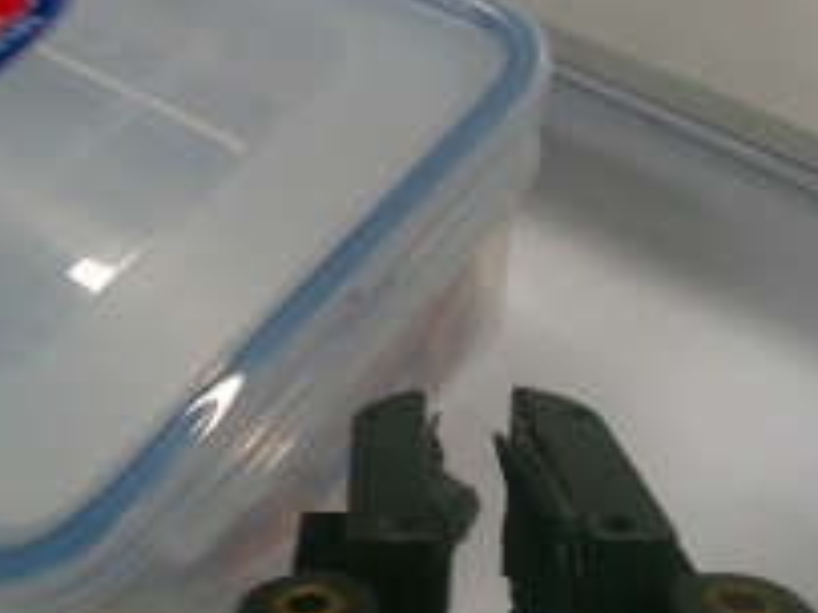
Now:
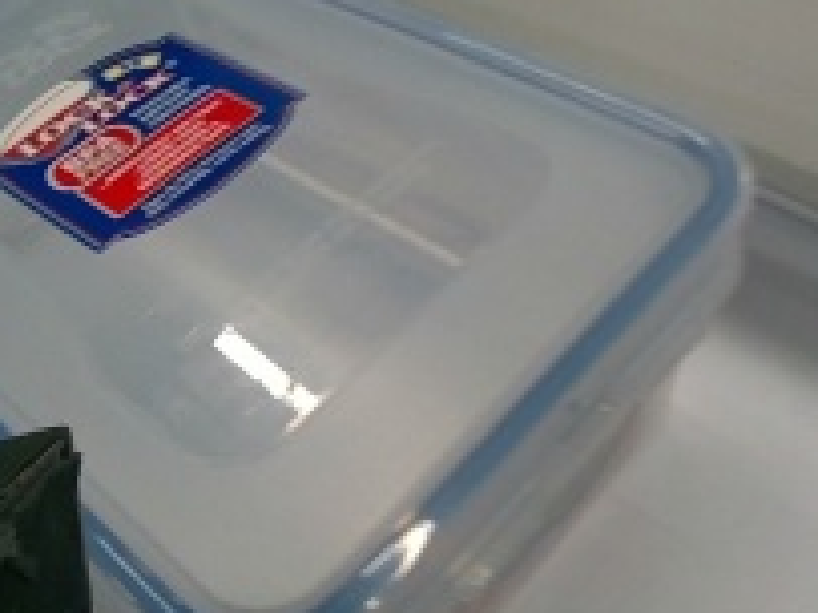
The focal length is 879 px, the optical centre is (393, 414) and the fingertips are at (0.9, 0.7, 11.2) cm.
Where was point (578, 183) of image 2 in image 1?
[371, 62]
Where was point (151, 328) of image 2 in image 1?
out of view
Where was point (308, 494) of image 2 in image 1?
[75, 397]
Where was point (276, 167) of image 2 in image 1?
[52, 59]
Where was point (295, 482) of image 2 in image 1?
[61, 386]
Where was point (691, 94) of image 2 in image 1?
out of view
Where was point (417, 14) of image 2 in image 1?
out of view
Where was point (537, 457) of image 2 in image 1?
[320, 346]
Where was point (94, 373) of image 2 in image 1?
out of view
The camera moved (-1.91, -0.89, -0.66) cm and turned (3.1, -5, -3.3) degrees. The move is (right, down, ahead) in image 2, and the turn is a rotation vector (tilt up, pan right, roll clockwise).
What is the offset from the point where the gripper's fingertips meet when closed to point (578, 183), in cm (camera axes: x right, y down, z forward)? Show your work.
Match in image 1: (371, 62)
Lens distortion: small
Without the rotation = (371, 62) rotated by (-3.1, 5, 3.3) degrees = (466, 117)
Shift in x = 466 - 578 = -112 px
Pixels from centre = 466 - 393 = 73 px
Depth = (focal length * move right - pixels from centre * move ahead) / shift = (879 * (-1.91) - 73 * (-0.66)) / (-112) = (-1678.89 - (-48.18)) / (-112) = -1630.71 / (-112) = 14.6 cm
Right of the camera = (x - centre x) * depth / focal length = (578 - 393) * 14.6 / 879 = 3.1 cm
Down from the camera = (y - centre y) * depth / focal length = (183 - 414) * 14.6 / 879 = -3.8 cm
From the fingertips = (right, down, depth) - fingertips = (3.1, -3.8, 14.6) - (0.9, 0.7, 11.2) = (2.2, -4.5, 3.4) cm
Between the fingers? no
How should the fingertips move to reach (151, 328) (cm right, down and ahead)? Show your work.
Match in image 1: out of view, so can't triangulate
Depth by eye ≈ 14.0 cm
Right of the camera = (x - centre x) * depth / focal length = (151 - 393) * 14.0 / 879 = -3.9 cm
Down from the camera = (y - centre y) * depth / focal length = (328 - 414) * 14.0 / 879 = -1.4 cm
From the fingertips = (right, down, depth) - fingertips = (-3.9, -1.4, 14.0) - (0.9, 0.7, 11.2) = (-4.8, -2.1, 2.8) cm
Between the fingers? no
